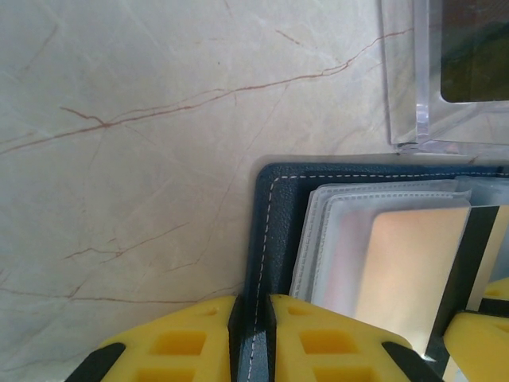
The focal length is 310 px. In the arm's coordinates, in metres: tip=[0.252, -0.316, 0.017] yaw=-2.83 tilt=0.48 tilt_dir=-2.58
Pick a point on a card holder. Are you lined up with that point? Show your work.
Card holder: pixel (266, 231)
Going straight down, the gripper lands at: (252, 310)
Offset right in the picture ≈ 0.004 m
Offset up in the picture ≈ 0.026 m
Picture right, in the arm's axes = (cos(yaw), sin(yaw)) = (cos(-2.83), sin(-2.83)) = (-0.952, -0.307)
Picture up, in the arm's axes = (-sin(yaw), cos(yaw)) = (0.307, -0.952)
Move = offset right × picture right + offset up × picture up = 0.004 × (-0.952, -0.307) + 0.026 × (0.307, -0.952) = (0.004, -0.026) m
Target = tip + move = (0.252, -0.316) + (0.004, -0.026) = (0.256, -0.342) m
Distance to move = √(0.004² + (-0.026)²) = 0.026 m
Lined up (within 0.02 m)? 0.026 ≥ 0.02, so no
